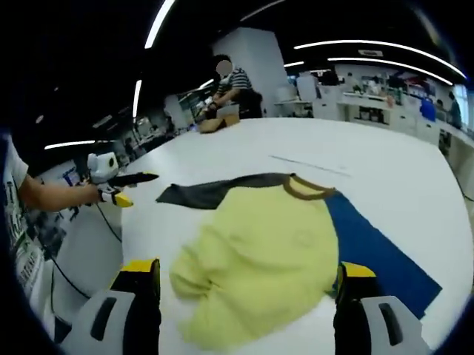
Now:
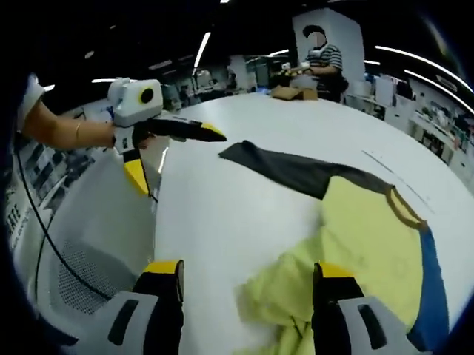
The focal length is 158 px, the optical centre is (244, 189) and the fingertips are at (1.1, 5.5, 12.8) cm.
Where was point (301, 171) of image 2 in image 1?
[212, 193]
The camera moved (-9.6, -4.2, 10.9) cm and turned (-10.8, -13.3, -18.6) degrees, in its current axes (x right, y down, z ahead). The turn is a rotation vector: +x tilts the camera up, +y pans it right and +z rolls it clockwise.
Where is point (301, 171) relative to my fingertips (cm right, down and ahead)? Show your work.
Match in image 1: (212, 193)
Lens distortion: too large to triangulate
Depth by eye ~ 30.9 cm
Right of the camera ~ 11.6 cm
Down from the camera ~ -3.8 cm
From the fingertips = (right, down, depth) - fingertips = (11.6, -3.8, 30.9) - (1.1, 5.5, 12.8) = (10.5, -9.3, 18.1) cm
Between the fingers? no
